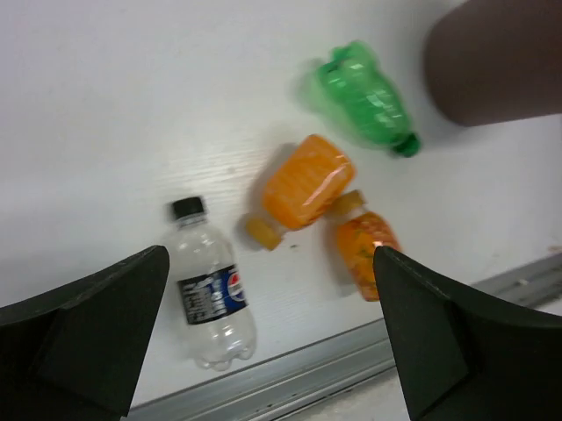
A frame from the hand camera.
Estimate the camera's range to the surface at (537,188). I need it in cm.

54.8 centimeters

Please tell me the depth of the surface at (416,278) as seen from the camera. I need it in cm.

10.2 centimeters

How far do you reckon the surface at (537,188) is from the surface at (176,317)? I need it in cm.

57.8 centimeters

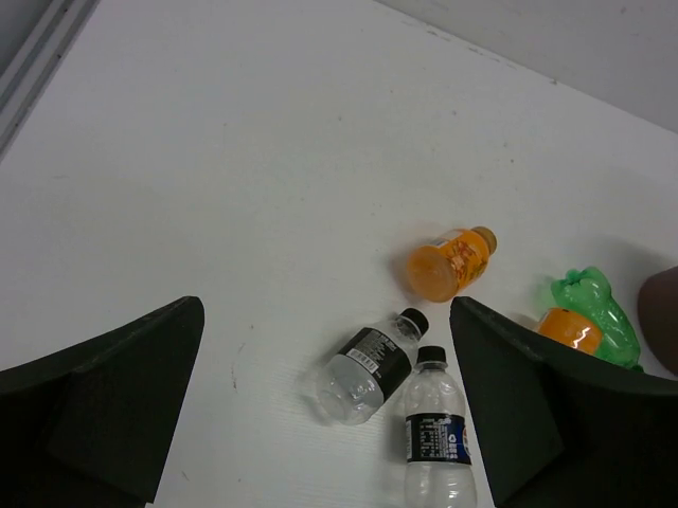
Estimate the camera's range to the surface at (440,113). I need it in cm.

57.7 centimeters

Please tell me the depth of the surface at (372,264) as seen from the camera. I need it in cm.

46.3 centimeters

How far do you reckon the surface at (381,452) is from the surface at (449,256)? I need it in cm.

20.0 centimeters

